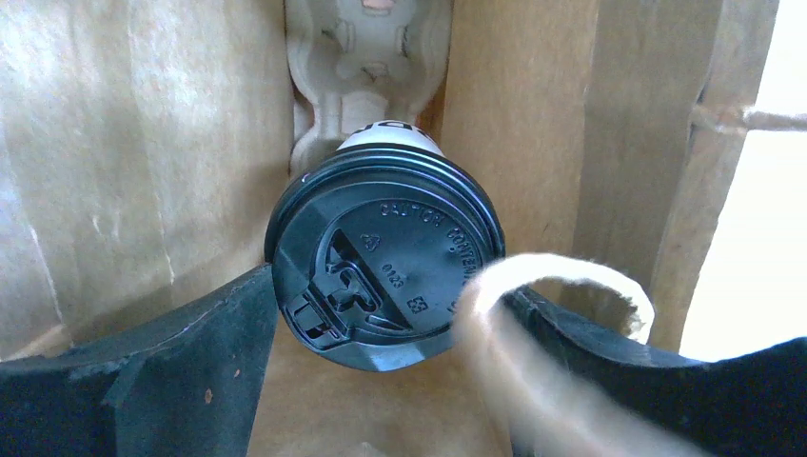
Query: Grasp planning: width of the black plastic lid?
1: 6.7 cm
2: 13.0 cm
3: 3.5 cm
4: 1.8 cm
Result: 1
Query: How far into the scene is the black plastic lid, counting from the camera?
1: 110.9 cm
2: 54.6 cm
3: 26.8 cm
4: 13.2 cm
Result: 4
